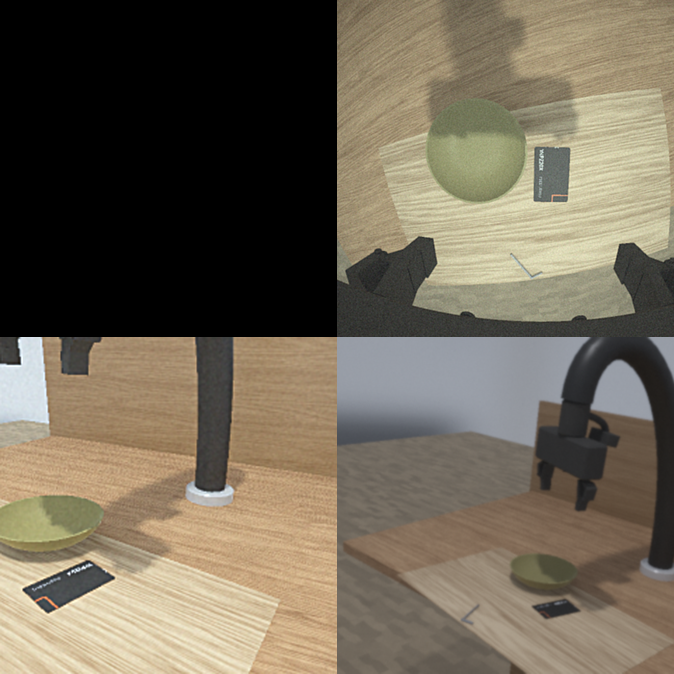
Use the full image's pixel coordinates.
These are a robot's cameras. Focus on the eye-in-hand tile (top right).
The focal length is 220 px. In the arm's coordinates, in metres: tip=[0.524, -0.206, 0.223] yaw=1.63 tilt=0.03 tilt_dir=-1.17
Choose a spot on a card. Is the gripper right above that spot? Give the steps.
Card: pixel (551, 174)
Going straight down, the gripper lands at: (531, 173)
Gap right in the image ≈ 0.030 m
Gap up in the image ≈ -0.001 m
Image right, in the arm's axes = (cos(yaw), sin(yaw)) = (cos(1.63), sin(1.63)) = (-0.059, 0.998)
Image up, in the arm's axes = (-sin(yaw), cos(yaw)) = (-0.998, -0.059)
Move = gap right * image right + gap up * image up = 0.030 * (-0.059, 0.998) + (-0.001) * (-0.998, -0.059) = (-0.001, 0.030) m
Target = tip + move = (0.524, -0.206) + (-0.001, 0.030) = (0.523, -0.176) m
Length of the move = sqrt((-0.001)^2 + 0.030^2) = 0.030 m
Lined up (within 0.02 m)? 0.030 >= 0.02, so no
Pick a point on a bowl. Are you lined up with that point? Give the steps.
Bowl: pixel (476, 151)
Going straight down, the gripper lands at: (531, 173)
Gap right in the image ≈ -0.084 m
Gap up in the image ≈ 0.033 m
Image right, in the arm's axes = (cos(yaw), sin(yaw)) = (cos(1.63), sin(1.63)) = (-0.059, 0.998)
Image up, in the arm's axes = (-sin(yaw), cos(yaw)) = (-0.998, -0.059)
Move = gap right * image right + gap up * image up = -0.084 * (-0.059, 0.998) + 0.033 * (-0.998, -0.059) = (-0.028, -0.086) m
Target = tip + move = (0.524, -0.206) + (-0.028, -0.086) = (0.496, -0.292) m
Length of the move = sqrt((-0.028)^2 + (-0.086)^2) = 0.090 m
Lined up (within 0.02 m)? 0.090 >= 0.02, so no
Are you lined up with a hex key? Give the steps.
Hex key: pixel (524, 269)
Going straight down, the gripper lands at: (531, 173)
Gap right in the image ≈ -0.008 m
Gap up in the image ≈ -0.174 m
Image right, in the arm's axes = (cos(yaw), sin(yaw)) = (cos(1.63), sin(1.63)) = (-0.059, 0.998)
Image up, in the arm's axes = (-sin(yaw), cos(yaw)) = (-0.998, -0.059)
Move = gap right * image right + gap up * image up = -0.008 * (-0.059, 0.998) + (-0.174) * (-0.998, -0.059) = (0.174, 0.002) m
Target = tip + move = (0.524, -0.206) + (0.174, 0.002) = (0.698, -0.204) m
Length of the move = sqrt(0.174^2 + 0.002^2) = 0.174 m
Lined up (within 0.02 m)? 0.174 >= 0.02, so no
